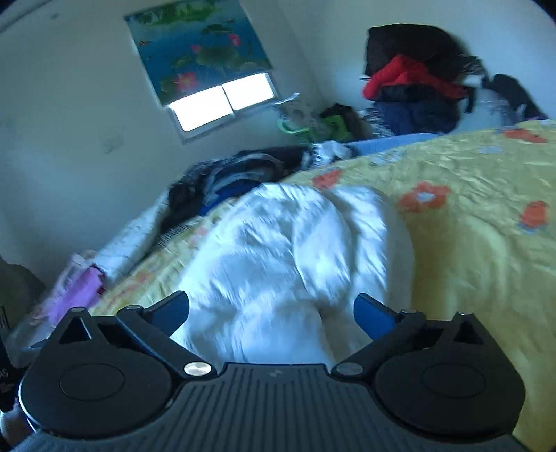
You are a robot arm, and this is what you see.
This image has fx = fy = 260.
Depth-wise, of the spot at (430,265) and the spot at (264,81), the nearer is the spot at (430,265).
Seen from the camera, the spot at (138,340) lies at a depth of 7 cm.
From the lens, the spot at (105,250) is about 112 cm away.
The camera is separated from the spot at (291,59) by 233 cm.
